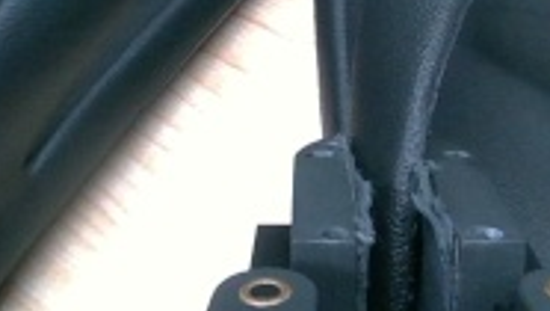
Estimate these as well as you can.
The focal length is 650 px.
Question: Give the depth of the spot at (205, 253) relative to the camera.
[a] 3.6 centimeters [b] 1.6 centimeters [c] 7.8 centimeters [d] 16.9 centimeters
Answer: d

Question: How far from the camera would you say the spot at (96, 303) is?
[a] 17.2 centimeters [b] 8.6 centimeters
Answer: a

Question: What depth does the camera see the spot at (232, 87) at?
[a] 6.9 centimeters [b] 11.4 centimeters [c] 31.1 centimeters [d] 18.8 centimeters
Answer: d

Question: How far from the camera would you say the spot at (303, 48) is?
[a] 18.8 centimeters [b] 39.2 centimeters
Answer: a

Question: How far into the scene is the spot at (273, 13), counting from the camera?
[a] 19.6 centimeters [b] 11.6 centimeters
Answer: a

Question: Between the spot at (489, 39) and the spot at (217, 63), what's closest to the camera?
[a] the spot at (489, 39) [b] the spot at (217, 63)
Answer: a

Question: What's the length of the vector from the spot at (489, 39) to the spot at (217, 63)?
[a] 34.6 centimeters [b] 7.8 centimeters [c] 16.5 centimeters
Answer: b

Question: Please estimate how far the spot at (232, 87) lies from the spot at (96, 303).
[a] 0.9 centimeters [b] 7.0 centimeters [c] 3.5 centimeters [d] 1.7 centimeters
Answer: b

